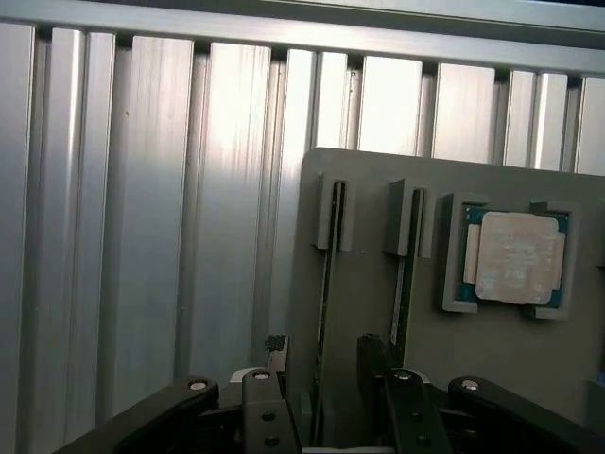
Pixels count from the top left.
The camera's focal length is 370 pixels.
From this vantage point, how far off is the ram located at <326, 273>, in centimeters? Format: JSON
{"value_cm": 17.8}
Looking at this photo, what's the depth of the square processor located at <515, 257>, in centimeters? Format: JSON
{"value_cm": 17.8}
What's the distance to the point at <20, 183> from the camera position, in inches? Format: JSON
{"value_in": 7.5}
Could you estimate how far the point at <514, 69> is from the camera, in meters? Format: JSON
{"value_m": 0.199}
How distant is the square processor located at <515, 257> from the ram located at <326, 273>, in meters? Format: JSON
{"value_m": 0.091}
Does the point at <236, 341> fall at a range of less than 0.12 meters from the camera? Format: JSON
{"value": false}
